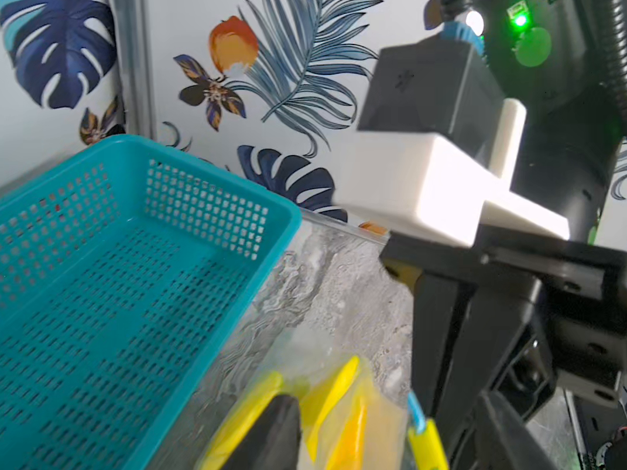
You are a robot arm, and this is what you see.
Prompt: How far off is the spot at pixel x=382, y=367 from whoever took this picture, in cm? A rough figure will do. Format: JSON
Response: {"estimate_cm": 50}

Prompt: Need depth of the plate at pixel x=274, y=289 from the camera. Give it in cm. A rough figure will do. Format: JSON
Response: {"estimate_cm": null}

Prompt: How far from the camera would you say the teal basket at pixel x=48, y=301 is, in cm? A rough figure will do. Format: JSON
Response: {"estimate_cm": 50}

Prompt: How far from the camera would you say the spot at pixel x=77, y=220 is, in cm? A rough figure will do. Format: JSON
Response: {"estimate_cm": 52}

